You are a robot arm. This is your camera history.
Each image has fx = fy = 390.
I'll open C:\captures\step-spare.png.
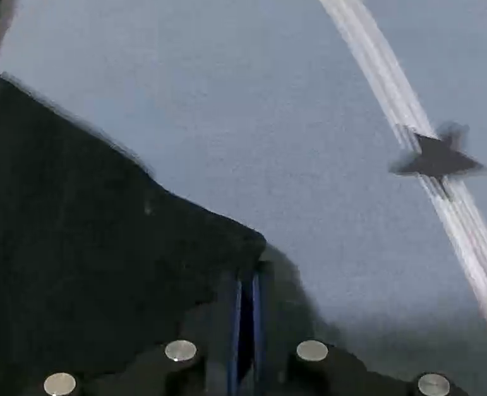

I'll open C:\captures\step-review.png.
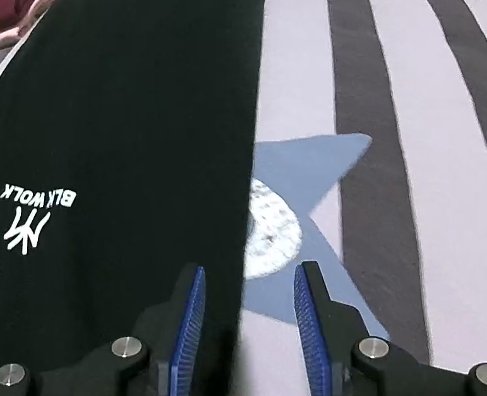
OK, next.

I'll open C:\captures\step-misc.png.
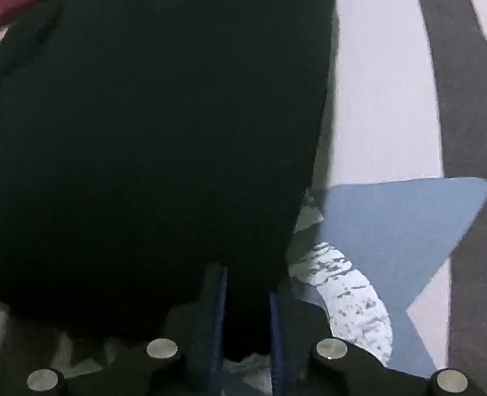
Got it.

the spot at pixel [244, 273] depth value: 138 millimetres
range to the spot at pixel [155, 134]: 187 millimetres
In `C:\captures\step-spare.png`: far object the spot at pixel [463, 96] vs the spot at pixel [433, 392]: the spot at pixel [463, 96]
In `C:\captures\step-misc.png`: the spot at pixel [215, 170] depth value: 167 millimetres
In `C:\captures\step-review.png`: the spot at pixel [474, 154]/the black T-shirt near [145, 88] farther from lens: the black T-shirt near [145, 88]
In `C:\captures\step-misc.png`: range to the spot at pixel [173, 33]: 238 millimetres
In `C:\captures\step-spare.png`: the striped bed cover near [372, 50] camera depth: 185 millimetres
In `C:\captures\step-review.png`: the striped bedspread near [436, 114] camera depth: 225 millimetres
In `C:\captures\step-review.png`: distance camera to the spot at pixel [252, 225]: 199 millimetres
